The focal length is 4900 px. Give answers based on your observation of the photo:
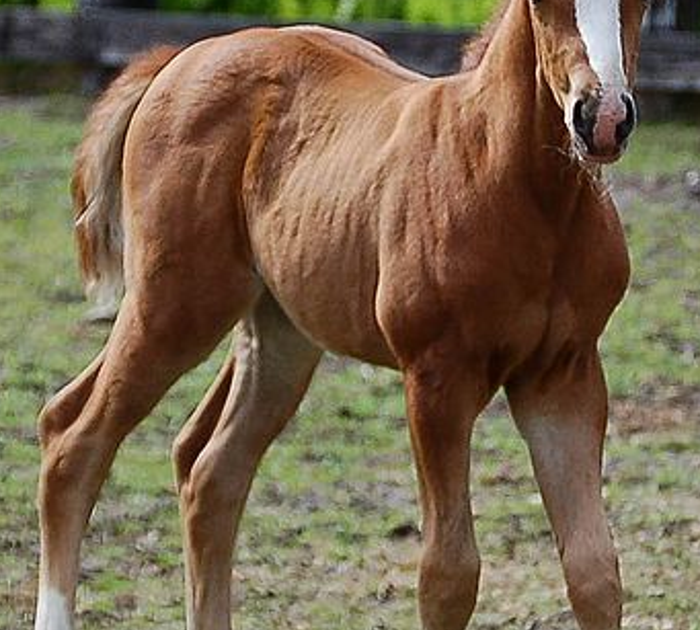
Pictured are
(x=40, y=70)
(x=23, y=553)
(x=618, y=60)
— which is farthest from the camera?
(x=40, y=70)

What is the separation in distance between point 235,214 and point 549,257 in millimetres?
1248

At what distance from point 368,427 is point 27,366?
54.6 inches

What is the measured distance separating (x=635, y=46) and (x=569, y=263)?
58 cm

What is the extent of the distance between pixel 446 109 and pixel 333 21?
13.0 m

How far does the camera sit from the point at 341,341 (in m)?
9.03

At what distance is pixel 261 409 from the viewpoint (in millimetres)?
9700

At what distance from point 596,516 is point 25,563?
373 cm

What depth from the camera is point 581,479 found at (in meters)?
8.54

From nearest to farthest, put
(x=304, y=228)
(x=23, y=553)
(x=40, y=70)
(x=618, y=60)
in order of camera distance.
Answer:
(x=618, y=60)
(x=304, y=228)
(x=23, y=553)
(x=40, y=70)

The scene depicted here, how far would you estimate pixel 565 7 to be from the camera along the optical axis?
7.86 metres

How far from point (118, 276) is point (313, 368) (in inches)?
22.2

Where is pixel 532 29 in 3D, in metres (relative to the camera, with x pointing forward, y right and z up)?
(8.31, 0.31, 0.48)

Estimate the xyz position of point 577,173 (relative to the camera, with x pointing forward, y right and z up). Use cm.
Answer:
(833, 39, 24)

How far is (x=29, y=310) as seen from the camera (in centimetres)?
1621

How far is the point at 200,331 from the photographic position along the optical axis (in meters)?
9.40

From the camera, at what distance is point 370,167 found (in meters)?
8.95

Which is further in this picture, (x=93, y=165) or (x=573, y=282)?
(x=93, y=165)

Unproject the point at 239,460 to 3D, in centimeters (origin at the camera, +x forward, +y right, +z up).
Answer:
(962, -22, -29)

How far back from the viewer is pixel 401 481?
13.2 m

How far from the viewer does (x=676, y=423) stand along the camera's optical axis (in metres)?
13.9

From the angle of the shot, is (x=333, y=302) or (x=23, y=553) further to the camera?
(x=23, y=553)
